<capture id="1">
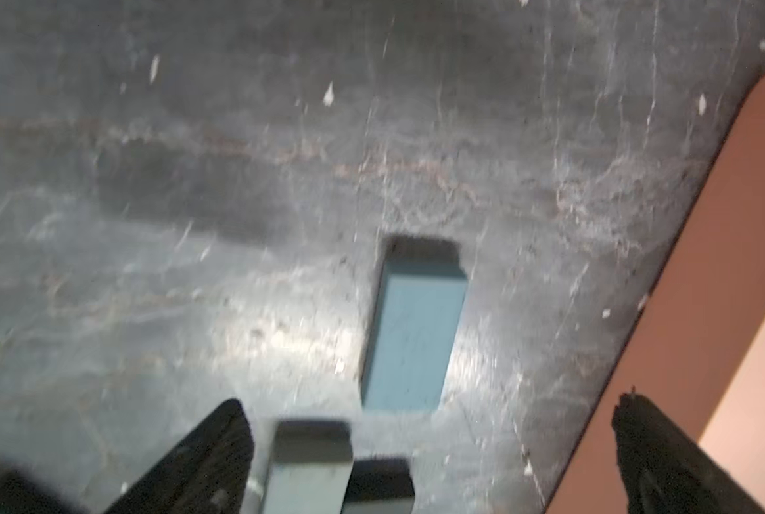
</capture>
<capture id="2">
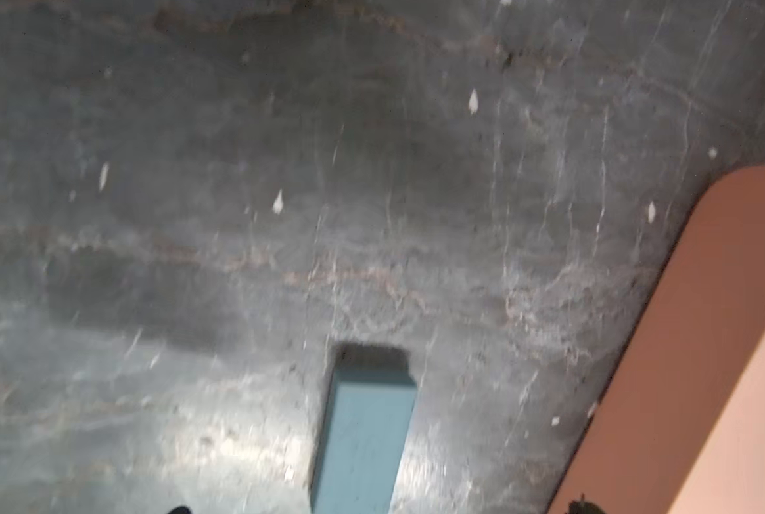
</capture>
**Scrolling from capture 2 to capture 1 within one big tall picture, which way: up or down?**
down

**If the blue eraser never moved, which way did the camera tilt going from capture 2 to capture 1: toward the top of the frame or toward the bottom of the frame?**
toward the bottom of the frame

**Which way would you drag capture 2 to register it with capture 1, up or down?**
up

